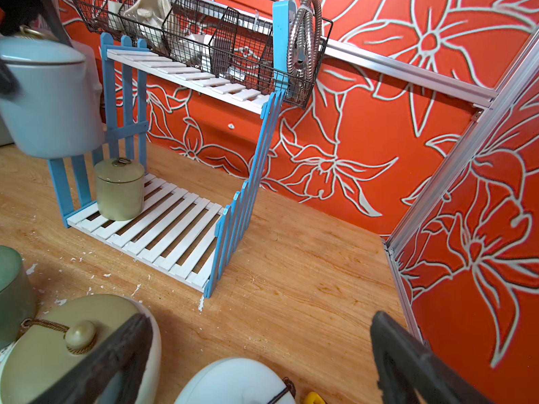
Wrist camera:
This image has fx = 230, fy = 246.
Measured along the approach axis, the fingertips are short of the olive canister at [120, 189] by 30cm.
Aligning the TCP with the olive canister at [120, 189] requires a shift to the left.
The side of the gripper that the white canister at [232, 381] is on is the left.
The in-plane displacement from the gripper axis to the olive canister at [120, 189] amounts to 24cm left and 8cm down.
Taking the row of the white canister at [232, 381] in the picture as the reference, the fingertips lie above it.
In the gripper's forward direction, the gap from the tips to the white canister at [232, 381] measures 4cm.
